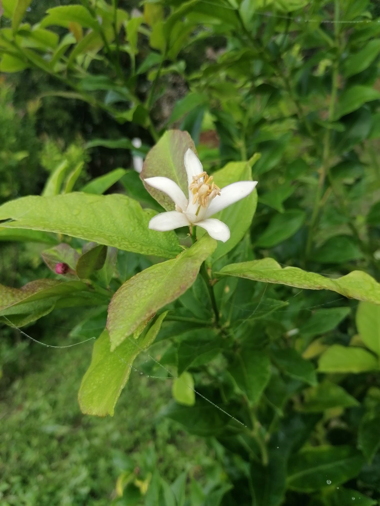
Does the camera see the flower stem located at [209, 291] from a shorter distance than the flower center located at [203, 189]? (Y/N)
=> N.
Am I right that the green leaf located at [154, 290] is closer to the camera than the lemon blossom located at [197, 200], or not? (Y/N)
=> Y.
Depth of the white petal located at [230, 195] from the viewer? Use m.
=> It's roughly 0.169 meters from the lens.
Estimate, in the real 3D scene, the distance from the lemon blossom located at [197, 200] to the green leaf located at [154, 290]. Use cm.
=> Roughly 4.2 centimeters in a straight line.
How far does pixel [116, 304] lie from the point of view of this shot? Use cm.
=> Estimated at 14.1 centimeters.
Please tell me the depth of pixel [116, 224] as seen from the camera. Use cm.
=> 16.5 centimeters.
